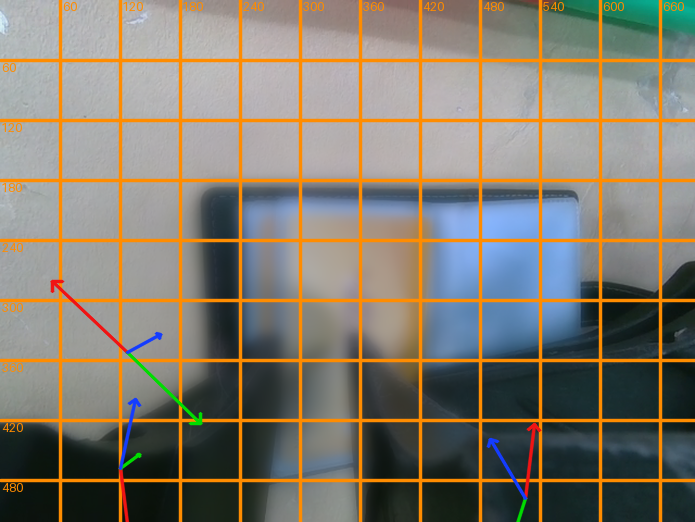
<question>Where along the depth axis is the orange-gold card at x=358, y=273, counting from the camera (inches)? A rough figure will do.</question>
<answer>6 inches.</answer>
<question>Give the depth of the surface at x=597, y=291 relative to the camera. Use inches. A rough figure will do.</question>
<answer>8 inches or so.</answer>
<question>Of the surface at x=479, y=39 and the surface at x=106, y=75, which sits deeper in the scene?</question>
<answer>Farther: the surface at x=479, y=39</answer>
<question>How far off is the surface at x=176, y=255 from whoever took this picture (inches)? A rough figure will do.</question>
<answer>It's about 6 inches away.</answer>
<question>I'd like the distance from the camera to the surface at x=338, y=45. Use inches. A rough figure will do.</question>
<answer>Depth: 6 inches.</answer>
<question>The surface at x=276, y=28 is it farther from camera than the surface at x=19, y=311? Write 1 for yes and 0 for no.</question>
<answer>1</answer>
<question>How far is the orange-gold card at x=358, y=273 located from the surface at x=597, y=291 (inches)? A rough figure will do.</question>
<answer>Close to 5 inches.</answer>
